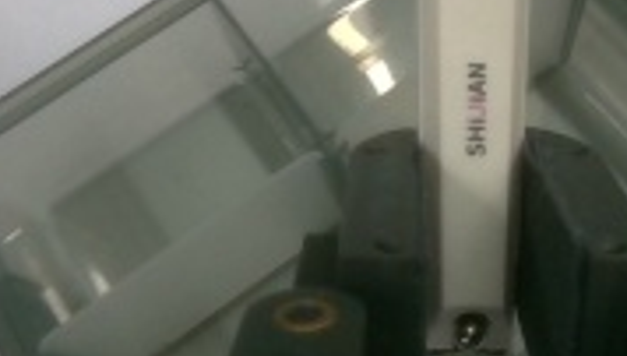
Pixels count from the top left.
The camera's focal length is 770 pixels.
**Question:** The spot at pixel 590,333 — depth (millimeters)?
**Answer:** 71 millimetres

**Question:** the depth at the slim white nail clipper at 473,89 (millimeters)?
**Answer:** 82 millimetres

**Question:** How far into the scene is the spot at pixel 487,244, counting from the camera (millimeters)?
**Answer:** 89 millimetres

